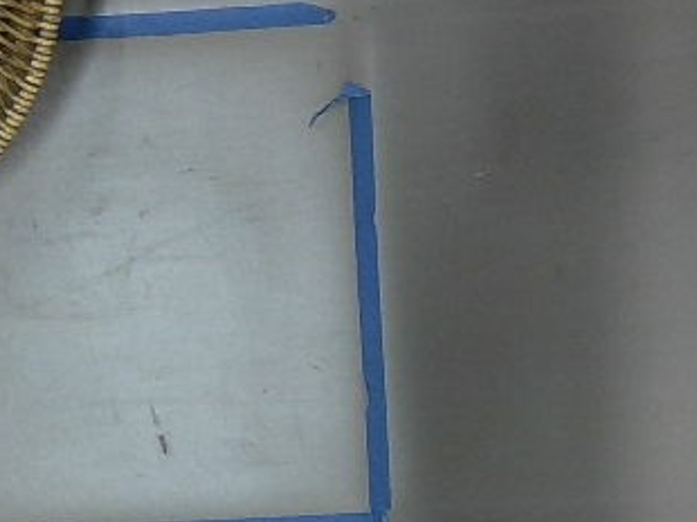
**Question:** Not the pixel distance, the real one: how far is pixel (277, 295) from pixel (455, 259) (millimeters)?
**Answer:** 82

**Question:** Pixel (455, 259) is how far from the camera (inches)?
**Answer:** 18.6

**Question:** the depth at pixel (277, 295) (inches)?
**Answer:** 18.7

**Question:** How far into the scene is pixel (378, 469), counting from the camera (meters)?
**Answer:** 0.492

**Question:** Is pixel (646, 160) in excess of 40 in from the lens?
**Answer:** Nope.

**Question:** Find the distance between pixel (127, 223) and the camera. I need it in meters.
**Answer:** 0.471

